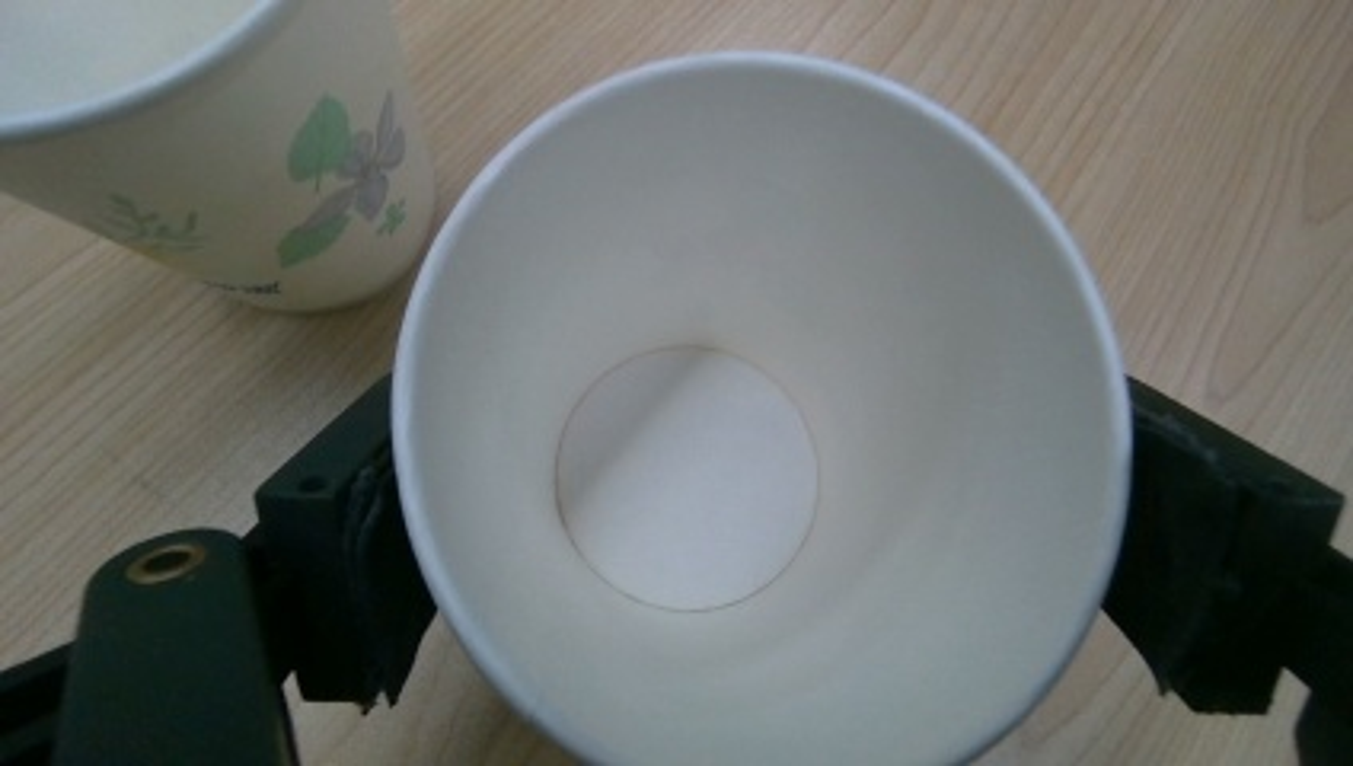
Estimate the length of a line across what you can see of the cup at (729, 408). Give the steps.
Actual size ≈ 7.5 cm
Edge pixels: (394, 408), (1124, 408)
Size in the image = 1124 - 394 = 730 px
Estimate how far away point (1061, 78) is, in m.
0.17
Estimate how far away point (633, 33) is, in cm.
16.7
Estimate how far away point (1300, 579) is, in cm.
6.6
